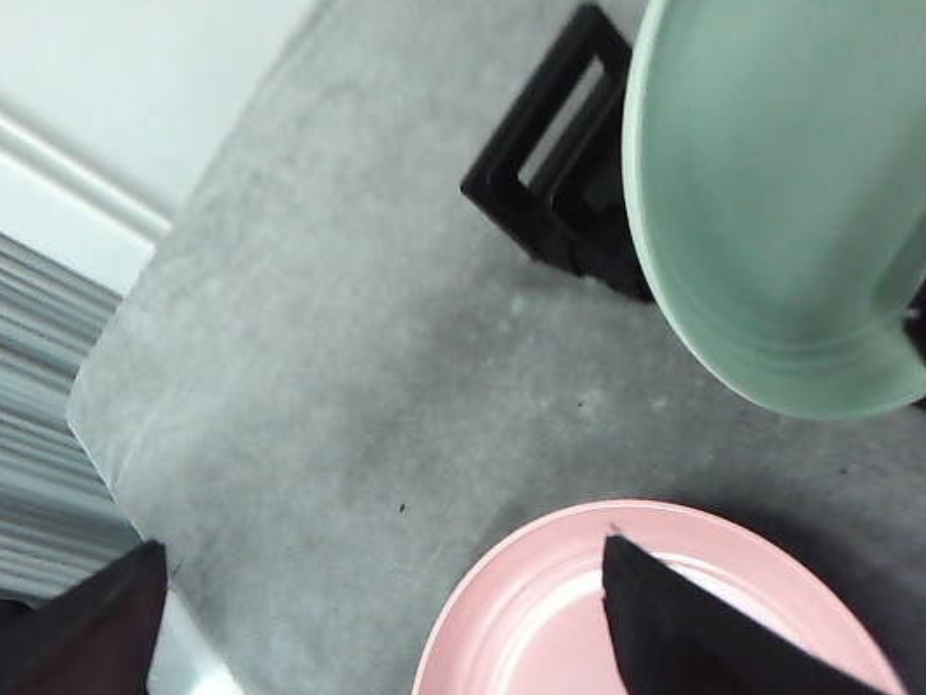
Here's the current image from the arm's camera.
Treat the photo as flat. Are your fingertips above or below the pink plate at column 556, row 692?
Above.
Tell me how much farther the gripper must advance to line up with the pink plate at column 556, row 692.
167 mm.
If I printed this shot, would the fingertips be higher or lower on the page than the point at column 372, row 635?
Higher.
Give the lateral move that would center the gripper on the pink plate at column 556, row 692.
75 mm to the right.
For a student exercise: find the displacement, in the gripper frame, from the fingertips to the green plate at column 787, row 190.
135 mm to the right, 35 mm up and 164 mm forward.
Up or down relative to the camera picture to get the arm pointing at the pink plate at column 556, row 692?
Down.
